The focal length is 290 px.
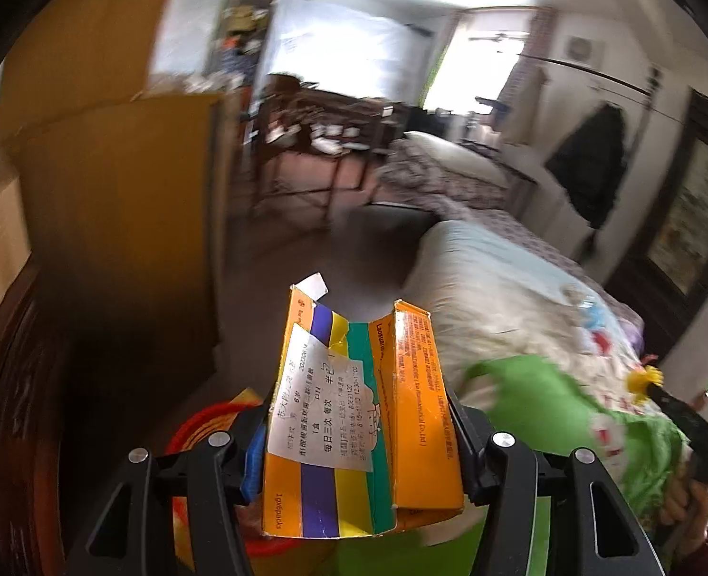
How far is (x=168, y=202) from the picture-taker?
0.44 m

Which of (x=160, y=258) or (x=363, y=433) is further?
(x=160, y=258)

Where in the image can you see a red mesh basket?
(204, 427)

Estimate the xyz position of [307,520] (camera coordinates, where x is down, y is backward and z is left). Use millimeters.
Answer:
(64, -62, 14)

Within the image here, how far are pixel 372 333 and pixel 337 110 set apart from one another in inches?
57.03

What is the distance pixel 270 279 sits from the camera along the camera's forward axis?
1143 mm

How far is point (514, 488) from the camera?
51 millimetres

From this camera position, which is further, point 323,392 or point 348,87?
point 348,87

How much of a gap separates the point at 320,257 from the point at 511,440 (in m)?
1.32

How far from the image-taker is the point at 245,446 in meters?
0.07

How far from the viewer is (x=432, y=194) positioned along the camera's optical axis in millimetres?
1516

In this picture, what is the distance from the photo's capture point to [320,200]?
179.3 cm

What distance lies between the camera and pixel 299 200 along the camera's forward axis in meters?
1.86

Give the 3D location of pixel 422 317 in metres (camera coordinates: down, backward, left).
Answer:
(0.014, -0.135, -0.032)

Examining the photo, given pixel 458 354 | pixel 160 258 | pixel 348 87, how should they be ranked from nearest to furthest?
pixel 458 354, pixel 160 258, pixel 348 87

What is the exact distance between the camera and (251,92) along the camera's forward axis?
259.1 centimetres

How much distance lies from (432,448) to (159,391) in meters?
0.82

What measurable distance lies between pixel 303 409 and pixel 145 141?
51.9 centimetres
